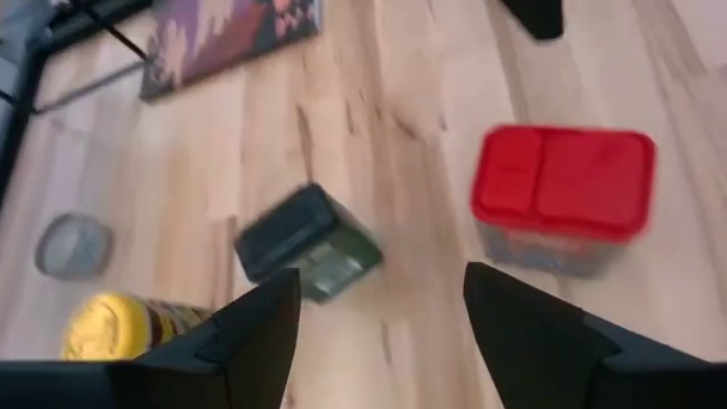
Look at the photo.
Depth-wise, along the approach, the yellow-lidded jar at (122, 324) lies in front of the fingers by 5.9 cm.
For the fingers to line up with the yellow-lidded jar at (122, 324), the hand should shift 11.9 cm to the left.
